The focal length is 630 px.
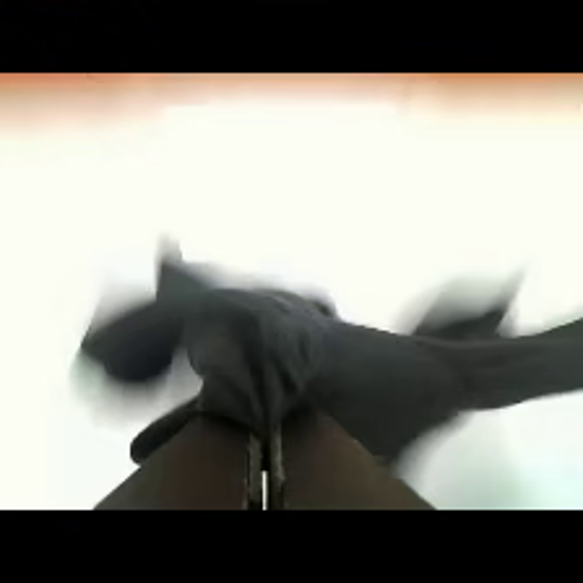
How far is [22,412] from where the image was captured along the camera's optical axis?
0.57 meters

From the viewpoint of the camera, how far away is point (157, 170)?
71.4cm

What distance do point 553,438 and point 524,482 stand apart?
80mm

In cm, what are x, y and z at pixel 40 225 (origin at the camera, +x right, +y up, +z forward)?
(-23.5, 7.8, 63.6)

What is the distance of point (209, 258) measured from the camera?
690 mm

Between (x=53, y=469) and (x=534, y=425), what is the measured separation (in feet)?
1.79

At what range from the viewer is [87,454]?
0.57 metres

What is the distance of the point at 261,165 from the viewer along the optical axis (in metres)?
0.76

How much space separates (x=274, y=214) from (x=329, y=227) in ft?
0.23

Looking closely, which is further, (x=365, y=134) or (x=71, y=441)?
(x=365, y=134)

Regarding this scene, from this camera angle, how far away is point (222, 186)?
732 mm

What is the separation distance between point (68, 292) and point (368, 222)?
0.37 meters

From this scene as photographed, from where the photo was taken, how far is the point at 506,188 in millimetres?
883

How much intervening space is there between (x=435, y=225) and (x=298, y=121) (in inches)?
8.83

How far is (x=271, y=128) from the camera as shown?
2.560 ft

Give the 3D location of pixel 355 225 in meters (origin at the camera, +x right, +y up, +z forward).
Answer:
(0.103, 0.095, 0.774)

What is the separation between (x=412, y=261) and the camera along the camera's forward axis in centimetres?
78.4

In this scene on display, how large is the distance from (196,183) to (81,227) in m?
0.14

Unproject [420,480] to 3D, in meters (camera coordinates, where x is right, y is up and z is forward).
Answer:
(0.159, -0.192, 0.670)

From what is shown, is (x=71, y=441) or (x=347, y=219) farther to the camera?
(x=347, y=219)
